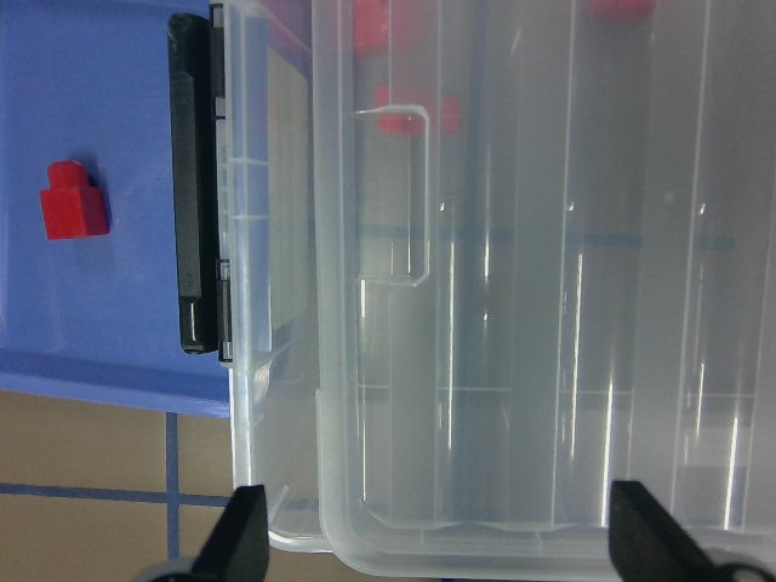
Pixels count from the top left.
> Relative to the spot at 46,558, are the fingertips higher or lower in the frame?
higher
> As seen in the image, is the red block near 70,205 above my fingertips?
yes
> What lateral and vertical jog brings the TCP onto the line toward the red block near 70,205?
left by 25.0 centimetres, up by 9.3 centimetres
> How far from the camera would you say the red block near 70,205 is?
approximately 41.3 centimetres
